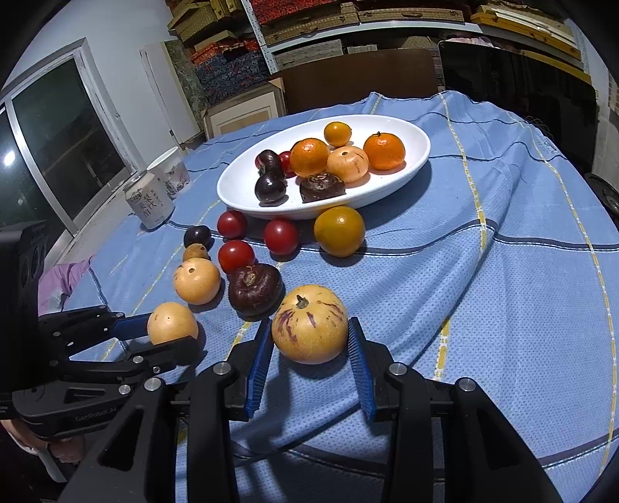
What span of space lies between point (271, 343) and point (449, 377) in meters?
0.097

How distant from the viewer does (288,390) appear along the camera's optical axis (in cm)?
12.5

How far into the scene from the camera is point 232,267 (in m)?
0.181

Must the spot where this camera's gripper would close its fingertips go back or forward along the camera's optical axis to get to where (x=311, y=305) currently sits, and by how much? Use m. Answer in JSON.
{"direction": "back", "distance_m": 0.019}

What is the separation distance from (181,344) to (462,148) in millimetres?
370

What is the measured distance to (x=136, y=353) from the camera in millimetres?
109

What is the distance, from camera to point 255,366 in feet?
0.261

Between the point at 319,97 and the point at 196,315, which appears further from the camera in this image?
the point at 319,97

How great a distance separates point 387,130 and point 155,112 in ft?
4.999

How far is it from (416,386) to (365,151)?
0.734 ft

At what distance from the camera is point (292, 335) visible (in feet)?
0.335

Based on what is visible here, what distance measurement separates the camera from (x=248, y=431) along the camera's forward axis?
0.334 feet

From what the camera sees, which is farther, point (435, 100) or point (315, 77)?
point (315, 77)

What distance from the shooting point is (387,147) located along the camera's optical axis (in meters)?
0.209

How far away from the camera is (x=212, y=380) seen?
0.068 m

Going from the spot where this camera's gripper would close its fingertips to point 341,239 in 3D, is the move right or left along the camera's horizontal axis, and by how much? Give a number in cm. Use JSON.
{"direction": "right", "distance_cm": 2.0}

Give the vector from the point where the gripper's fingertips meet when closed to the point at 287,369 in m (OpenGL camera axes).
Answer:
(-0.016, -0.027, -0.005)

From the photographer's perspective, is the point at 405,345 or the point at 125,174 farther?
the point at 125,174

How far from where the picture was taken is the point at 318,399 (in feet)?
0.364

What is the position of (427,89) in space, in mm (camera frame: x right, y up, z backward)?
(571, 855, -831)

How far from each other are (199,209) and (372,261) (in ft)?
0.862

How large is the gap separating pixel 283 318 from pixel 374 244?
0.341ft

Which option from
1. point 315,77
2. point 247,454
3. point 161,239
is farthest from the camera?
point 315,77

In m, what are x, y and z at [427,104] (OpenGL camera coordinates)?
(0.247, 0.337, -0.377)

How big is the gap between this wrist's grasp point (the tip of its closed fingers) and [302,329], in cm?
2.9

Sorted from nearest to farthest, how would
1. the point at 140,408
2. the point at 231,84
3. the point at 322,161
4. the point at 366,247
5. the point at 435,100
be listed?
the point at 140,408, the point at 366,247, the point at 322,161, the point at 435,100, the point at 231,84

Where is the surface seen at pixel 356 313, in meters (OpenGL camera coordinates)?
(0.028, -0.031, -0.141)
